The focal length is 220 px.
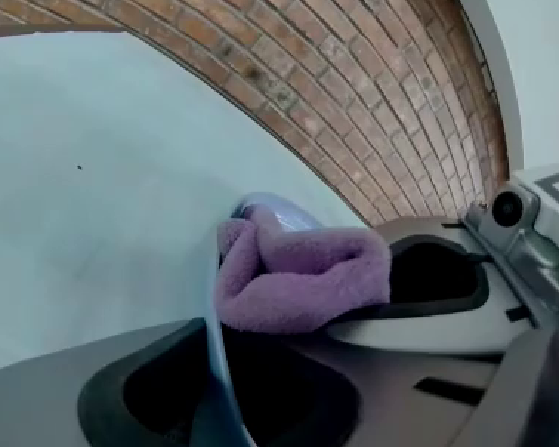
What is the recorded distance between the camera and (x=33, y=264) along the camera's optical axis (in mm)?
56

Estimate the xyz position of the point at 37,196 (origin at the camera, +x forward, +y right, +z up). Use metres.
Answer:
(0.068, -0.117, 0.012)

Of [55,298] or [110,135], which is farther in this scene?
[110,135]

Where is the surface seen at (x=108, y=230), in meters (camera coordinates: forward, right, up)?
(0.096, -0.090, -0.005)

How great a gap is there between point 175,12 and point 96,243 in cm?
58.3

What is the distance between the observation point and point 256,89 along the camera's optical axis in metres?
0.524

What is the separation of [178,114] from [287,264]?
0.793ft

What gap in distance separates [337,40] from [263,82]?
0.724ft

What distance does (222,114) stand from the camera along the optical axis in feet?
1.220

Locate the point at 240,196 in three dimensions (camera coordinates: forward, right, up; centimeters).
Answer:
(23.8, -4.1, 3.0)

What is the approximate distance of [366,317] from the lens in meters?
0.088

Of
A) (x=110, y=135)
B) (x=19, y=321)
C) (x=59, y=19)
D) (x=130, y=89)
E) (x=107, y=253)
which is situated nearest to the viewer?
(x=19, y=321)

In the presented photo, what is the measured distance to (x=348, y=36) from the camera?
1.562ft

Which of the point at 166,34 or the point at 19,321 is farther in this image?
the point at 166,34

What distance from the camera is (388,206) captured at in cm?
88.7

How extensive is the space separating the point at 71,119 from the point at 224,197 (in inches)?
5.89

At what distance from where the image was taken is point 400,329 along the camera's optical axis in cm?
8.4

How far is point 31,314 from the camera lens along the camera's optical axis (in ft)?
0.157

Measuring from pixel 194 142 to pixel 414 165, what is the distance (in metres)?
0.813

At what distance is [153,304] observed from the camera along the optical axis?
108 millimetres

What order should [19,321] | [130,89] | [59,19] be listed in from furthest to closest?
[59,19] > [130,89] > [19,321]

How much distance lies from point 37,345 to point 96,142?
13.6cm

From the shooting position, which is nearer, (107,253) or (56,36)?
(107,253)
